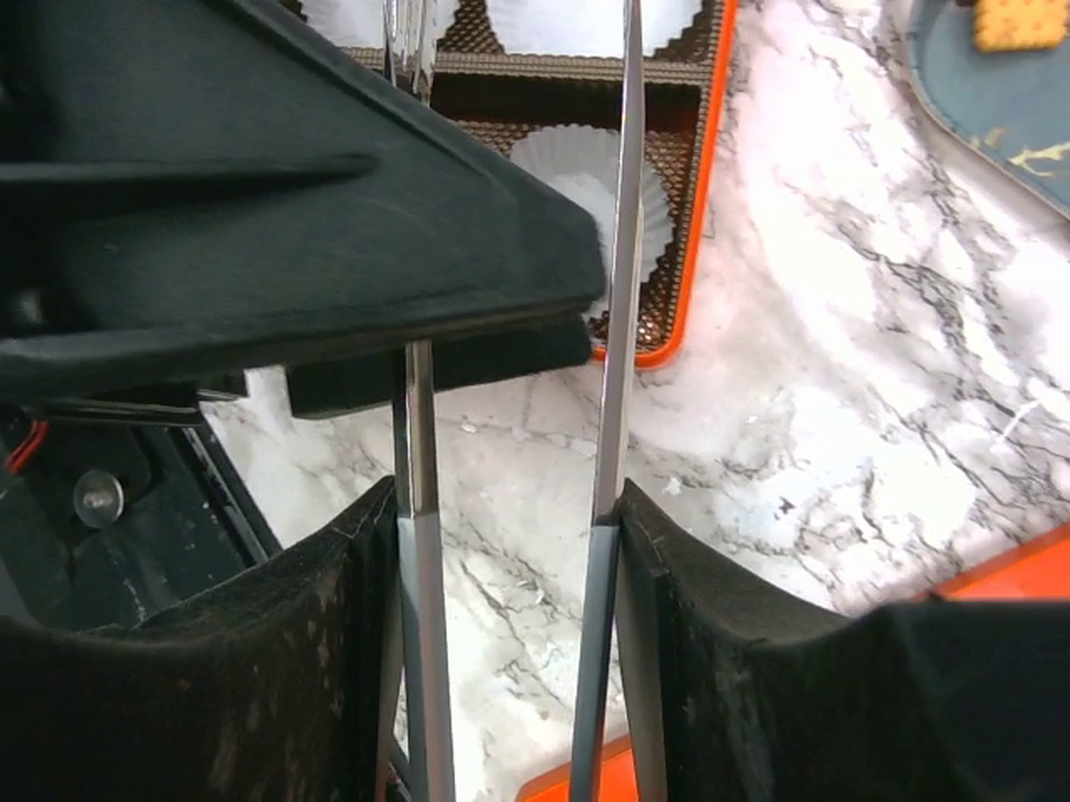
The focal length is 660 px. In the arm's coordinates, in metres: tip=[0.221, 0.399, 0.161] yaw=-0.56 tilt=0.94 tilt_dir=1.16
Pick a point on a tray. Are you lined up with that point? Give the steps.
Tray: pixel (499, 96)
Spot straight below the gripper: (596, 465)
Error right in the image: about -0.031 m
Error up in the image: about 0.152 m
Image right, in the arm's axes = (cos(yaw), sin(yaw)) = (cos(-0.56), sin(-0.56)) = (0.847, -0.531)
Image up, in the arm's axes = (-sin(yaw), cos(yaw)) = (0.531, 0.847)
Move = error right * image right + error up * image up = -0.031 * (0.847, -0.531) + 0.152 * (0.531, 0.847) = (0.054, 0.145) m
Goal = tip + move = (0.221, 0.399) + (0.054, 0.145) = (0.275, 0.544) m
Distance to move = sqrt(0.054^2 + 0.145^2) = 0.155 m
Lined up (within 0.02 m)? 0.155 >= 0.02, so no
